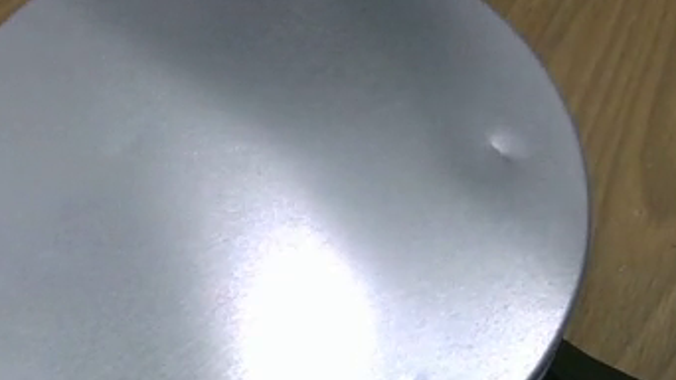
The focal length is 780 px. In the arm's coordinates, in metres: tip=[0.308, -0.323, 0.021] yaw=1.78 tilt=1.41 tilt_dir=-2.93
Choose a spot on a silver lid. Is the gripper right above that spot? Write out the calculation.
Silver lid: at (252, 190)
Going straight down, the gripper lands at: (266, 316)
Gap right in the image: about 0.003 m
Gap up in the image: about -0.011 m, after correcting for the viewing angle (in raw pixels, the point is above the landing spot)
Image right, in the arm's axes = (cos(yaw), sin(yaw)) = (cos(1.78), sin(1.78)) = (-0.208, 0.978)
Image up, in the arm's axes = (-sin(yaw), cos(yaw)) = (-0.978, -0.208)
Move = gap right * image right + gap up * image up = 0.003 * (-0.208, 0.978) + (-0.011) * (-0.978, -0.208) = (0.010, 0.005) m
New position = tip + move = (0.308, -0.323) + (0.010, 0.005) = (0.318, -0.318) m
Distance to move = sqrt(0.010^2 + 0.005^2) = 0.011 m
Lined up (within 0.02 m)? 0.011 < 0.02, so yes
